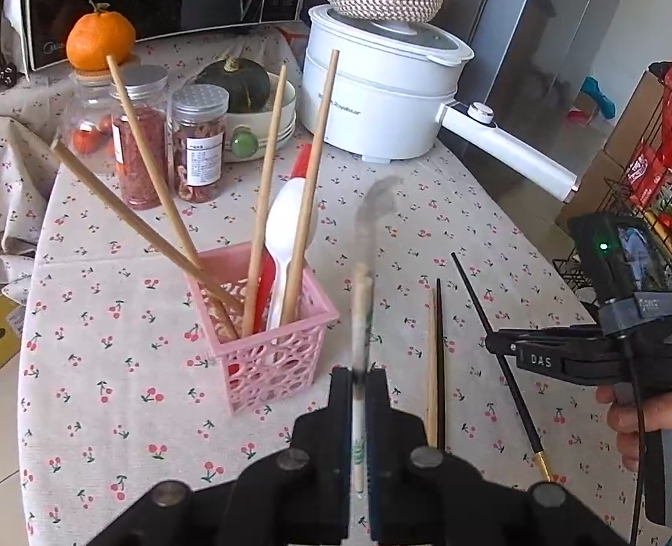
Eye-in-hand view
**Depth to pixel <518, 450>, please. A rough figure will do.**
About 29 centimeters

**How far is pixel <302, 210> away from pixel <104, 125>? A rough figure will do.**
About 33 centimeters

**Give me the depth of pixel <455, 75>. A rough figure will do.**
About 46 centimeters

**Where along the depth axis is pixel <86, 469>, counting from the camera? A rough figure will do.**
About 21 centimeters

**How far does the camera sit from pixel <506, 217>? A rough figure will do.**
About 52 centimeters

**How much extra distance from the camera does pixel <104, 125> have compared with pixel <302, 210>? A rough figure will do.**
About 16 centimeters

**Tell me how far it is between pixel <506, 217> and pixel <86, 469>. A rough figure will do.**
About 56 centimeters

